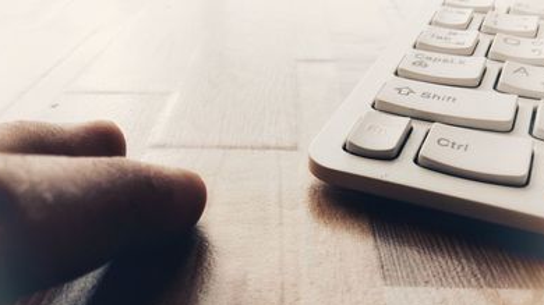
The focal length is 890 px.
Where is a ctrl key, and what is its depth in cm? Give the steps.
Location: (477, 155)
Edge pixels: (421, 146), (529, 165)
Size in pixels = sqrt((529 - 421)^2 + (165 - 146)^2) = 110 px
Actual size ≈ 2.4 cm
Distance from the camera = focal length * actual size / size in pixels = 890 * 2.4 / 110 = 19.4 cm
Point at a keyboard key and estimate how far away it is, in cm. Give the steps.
Location: (448, 105)
Edge pixels: (377, 95), (515, 114)
Size in pixels = sqrt((515 - 377)^2 + (114 - 95)^2) = 139 px
Actual size ≈ 3.3 cm
Distance from the camera = focal length * actual size / size in pixels = 890 * 3.3 / 139 = 21.1 cm
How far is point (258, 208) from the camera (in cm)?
19.6
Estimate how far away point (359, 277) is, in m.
0.176
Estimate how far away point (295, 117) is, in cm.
24.1
